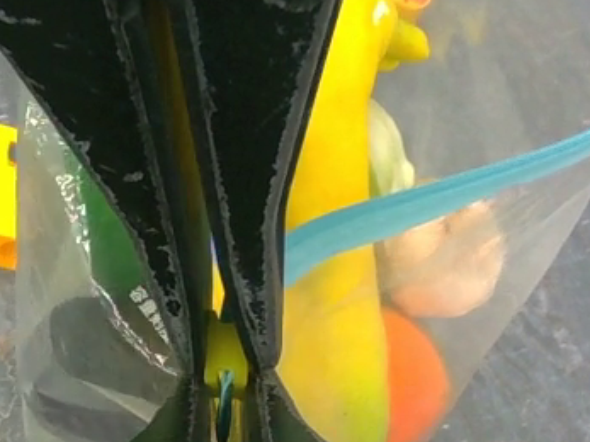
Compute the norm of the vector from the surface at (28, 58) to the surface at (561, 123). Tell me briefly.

It comes to 52.9 centimeters.

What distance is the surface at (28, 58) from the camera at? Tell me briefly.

Looks like 8.0 centimeters.

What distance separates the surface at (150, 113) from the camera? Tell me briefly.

Around 8.9 centimeters.

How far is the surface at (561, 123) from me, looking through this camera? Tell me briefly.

Its depth is about 55.7 centimeters.

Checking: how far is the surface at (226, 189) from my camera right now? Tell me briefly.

The surface at (226, 189) sits about 9.7 centimeters away.

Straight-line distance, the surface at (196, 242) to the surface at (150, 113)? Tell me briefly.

Close to 2.7 centimeters.

